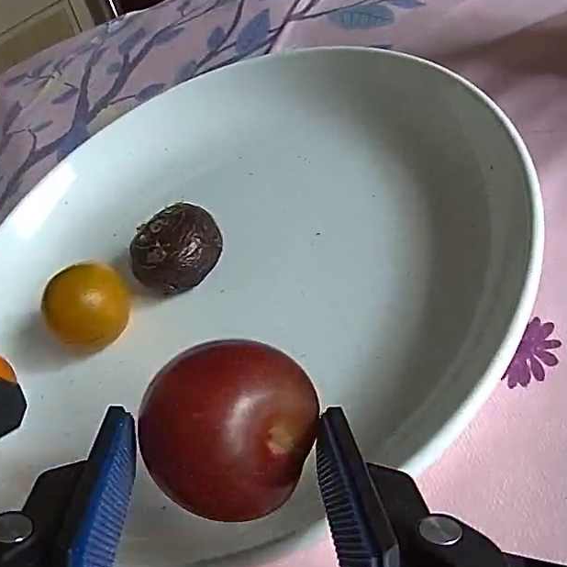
Give me the depth of the plate. Use cm. Answer in JSON. Answer: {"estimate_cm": 22.5}
Please work out how wide the red fruit is. Use cm. Answer in JSON. Answer: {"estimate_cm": 3.7}
what is distance of the red fruit to the camera
Use cm. Answer in JSON. Answer: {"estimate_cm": 11.2}
